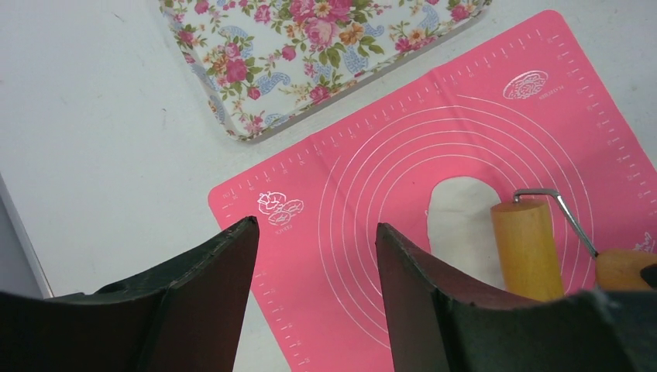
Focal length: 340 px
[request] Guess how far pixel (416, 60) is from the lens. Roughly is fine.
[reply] The distance between the lens and pixel (416, 60) is 0.34 meters.
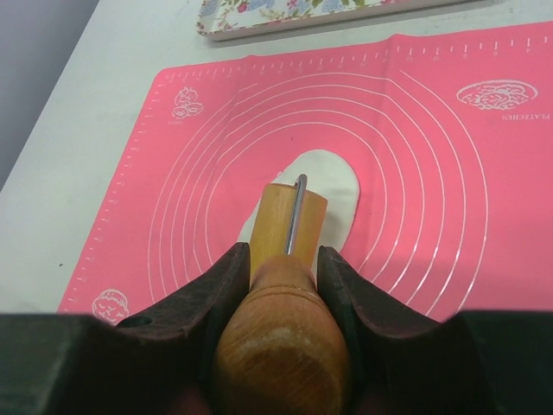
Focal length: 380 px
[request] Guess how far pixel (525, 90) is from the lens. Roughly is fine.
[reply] The distance between the lens and pixel (525, 90) is 0.23 meters.
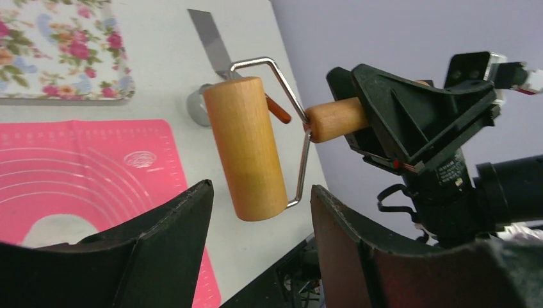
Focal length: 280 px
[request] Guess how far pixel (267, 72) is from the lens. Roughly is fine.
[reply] The distance between the lens and pixel (267, 72) is 0.74 meters.
